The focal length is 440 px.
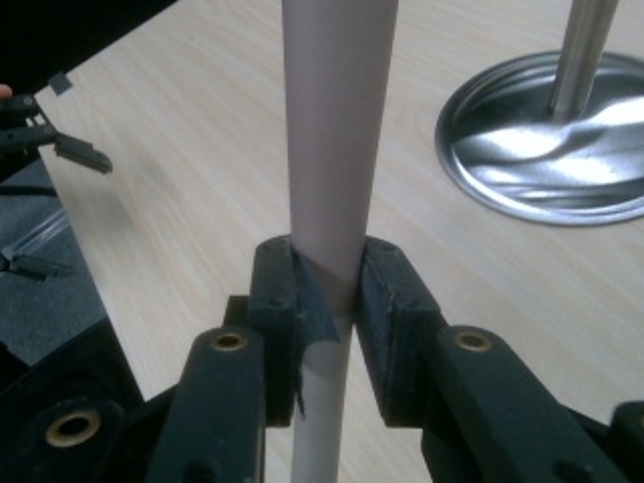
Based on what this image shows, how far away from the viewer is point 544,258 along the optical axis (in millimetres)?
242

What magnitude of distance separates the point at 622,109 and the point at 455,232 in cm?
12.6

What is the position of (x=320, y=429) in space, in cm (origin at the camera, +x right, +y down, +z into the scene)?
(-0.1, 5.2, 12.1)

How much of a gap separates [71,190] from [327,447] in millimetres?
341

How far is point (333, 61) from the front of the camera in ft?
0.203

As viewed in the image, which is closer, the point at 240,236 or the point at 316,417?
the point at 316,417

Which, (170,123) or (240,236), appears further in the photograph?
(170,123)

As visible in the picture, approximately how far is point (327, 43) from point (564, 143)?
0.845 ft

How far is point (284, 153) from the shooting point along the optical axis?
1.076ft

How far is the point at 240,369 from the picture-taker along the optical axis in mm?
63

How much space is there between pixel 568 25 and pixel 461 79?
3.38 inches

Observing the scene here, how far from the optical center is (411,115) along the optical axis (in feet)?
1.053

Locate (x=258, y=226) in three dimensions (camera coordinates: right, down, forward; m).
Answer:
(-0.044, -0.010, 0.296)

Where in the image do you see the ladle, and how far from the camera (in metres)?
[331, 151], 0.072 metres

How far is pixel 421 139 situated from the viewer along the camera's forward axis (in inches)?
12.08

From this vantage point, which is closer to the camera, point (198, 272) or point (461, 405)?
point (461, 405)

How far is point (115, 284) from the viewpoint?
29.6 cm

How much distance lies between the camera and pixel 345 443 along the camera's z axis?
0.212 m
